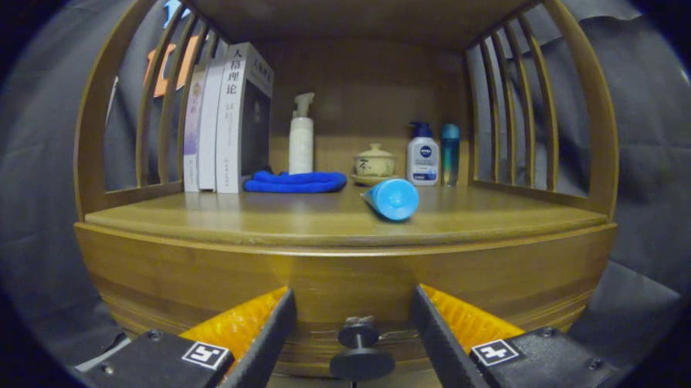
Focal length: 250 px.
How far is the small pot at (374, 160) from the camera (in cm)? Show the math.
Actual size ≈ 6.8 cm
Edges: (354, 160), (394, 160)
Apparent size = 394 - 354 = 40 px
Depth = focal length · actual size / apparent size = 250 · 6.8 / 40 = 42.5 cm
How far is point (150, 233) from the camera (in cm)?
13.3
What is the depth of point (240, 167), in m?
0.333
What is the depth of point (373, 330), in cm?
13.0
